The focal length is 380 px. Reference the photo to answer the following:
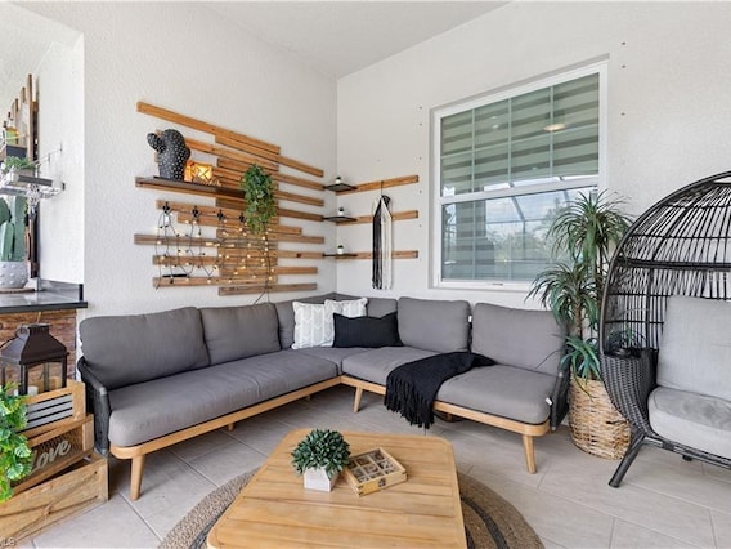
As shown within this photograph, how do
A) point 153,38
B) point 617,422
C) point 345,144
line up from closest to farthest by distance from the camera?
point 617,422 → point 153,38 → point 345,144

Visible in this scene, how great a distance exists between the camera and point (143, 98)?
104 inches

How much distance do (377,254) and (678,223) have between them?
236 centimetres

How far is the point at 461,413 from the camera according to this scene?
2269mm

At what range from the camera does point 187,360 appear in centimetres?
252

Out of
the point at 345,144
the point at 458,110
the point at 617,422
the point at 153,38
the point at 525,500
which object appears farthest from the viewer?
the point at 345,144

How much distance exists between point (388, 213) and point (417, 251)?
524 mm

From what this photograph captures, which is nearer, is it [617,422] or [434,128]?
[617,422]

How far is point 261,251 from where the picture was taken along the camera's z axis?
3.45m

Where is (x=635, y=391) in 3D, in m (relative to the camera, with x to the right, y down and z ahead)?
(1.38, 0.60, 1.92)

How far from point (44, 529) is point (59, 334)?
3.54 feet

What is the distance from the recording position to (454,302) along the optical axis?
307cm

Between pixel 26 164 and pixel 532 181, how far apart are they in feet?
12.3

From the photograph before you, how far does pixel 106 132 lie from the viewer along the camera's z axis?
2.48 metres

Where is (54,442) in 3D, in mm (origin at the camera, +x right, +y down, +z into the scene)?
(-1426, 771, 1754)

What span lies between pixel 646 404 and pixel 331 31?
11.7ft

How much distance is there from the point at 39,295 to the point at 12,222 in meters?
0.60

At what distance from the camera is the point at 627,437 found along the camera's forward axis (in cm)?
219

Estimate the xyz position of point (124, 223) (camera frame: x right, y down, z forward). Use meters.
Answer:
(-1.63, -0.34, 2.57)

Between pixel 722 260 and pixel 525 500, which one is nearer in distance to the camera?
pixel 525 500

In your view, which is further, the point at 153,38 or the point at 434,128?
the point at 434,128

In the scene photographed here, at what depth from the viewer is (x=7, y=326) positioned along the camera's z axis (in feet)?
6.93

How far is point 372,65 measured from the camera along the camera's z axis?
12.7 feet
